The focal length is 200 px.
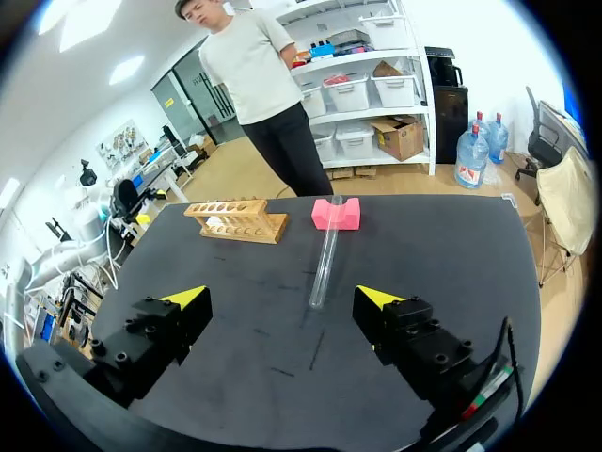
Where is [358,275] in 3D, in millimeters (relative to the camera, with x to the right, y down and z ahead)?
(105, 83, 276)

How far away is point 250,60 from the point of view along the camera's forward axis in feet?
1.876

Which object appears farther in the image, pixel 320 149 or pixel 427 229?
pixel 320 149

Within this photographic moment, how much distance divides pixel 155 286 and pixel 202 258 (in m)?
0.177

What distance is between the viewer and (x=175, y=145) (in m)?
3.271

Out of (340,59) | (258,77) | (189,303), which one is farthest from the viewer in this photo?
(340,59)

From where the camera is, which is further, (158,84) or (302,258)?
(158,84)

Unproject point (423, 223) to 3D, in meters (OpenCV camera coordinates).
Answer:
(0.233, 0.007, 0.285)

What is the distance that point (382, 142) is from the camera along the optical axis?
137.6 cm

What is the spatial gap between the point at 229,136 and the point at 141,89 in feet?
9.950

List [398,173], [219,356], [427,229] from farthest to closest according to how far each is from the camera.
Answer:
[398,173] > [427,229] > [219,356]

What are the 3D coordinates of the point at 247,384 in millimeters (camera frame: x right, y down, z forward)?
(-58, 237, 207)

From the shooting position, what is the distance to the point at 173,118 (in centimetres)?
397.0

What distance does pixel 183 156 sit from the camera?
3375 mm

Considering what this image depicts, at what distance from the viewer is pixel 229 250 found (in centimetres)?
41.9

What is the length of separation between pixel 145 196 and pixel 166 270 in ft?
0.769

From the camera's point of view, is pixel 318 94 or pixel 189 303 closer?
pixel 189 303

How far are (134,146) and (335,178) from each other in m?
4.663

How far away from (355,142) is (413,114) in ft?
1.865

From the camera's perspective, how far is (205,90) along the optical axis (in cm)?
317.8

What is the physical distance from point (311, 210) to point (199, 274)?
0.284m

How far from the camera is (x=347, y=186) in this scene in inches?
61.85

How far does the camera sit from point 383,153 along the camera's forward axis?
142.2 cm
